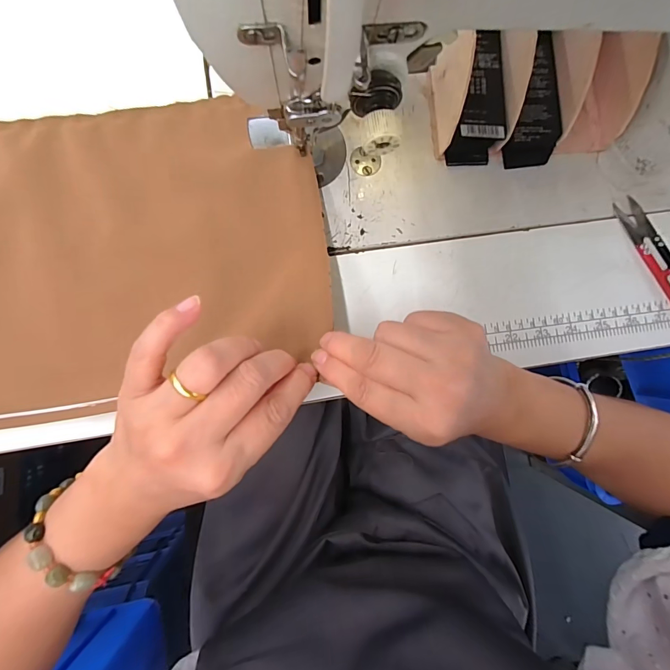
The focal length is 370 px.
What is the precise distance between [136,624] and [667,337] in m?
0.731

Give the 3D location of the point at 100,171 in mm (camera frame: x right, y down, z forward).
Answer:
(-178, -125, 282)

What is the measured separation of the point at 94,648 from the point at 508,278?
680mm

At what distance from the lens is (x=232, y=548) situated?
0.369 metres

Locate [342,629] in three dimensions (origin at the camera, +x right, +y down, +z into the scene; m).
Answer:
(0.006, 0.206, 0.269)

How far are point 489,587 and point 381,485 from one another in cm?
14.2

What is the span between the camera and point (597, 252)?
298 millimetres

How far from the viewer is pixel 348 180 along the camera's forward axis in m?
0.296

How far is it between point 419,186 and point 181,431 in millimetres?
248

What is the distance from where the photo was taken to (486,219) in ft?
0.982

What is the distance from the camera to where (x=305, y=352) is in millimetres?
249

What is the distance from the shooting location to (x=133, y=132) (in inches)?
11.34

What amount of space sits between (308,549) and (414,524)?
0.114 m

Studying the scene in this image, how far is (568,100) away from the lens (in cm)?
26.9

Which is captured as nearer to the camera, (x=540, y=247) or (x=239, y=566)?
(x=540, y=247)

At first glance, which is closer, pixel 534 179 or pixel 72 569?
pixel 72 569

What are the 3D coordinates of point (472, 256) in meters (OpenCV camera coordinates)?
(0.113, -0.064, 0.296)

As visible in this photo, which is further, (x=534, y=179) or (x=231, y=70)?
(x=534, y=179)

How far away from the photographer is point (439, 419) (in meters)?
0.195

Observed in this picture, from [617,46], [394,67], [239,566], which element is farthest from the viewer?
[239,566]

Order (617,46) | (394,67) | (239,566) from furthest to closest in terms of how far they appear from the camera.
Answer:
(239,566)
(617,46)
(394,67)

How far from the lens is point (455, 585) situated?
0.348 metres

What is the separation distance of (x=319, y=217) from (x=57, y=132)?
212 mm
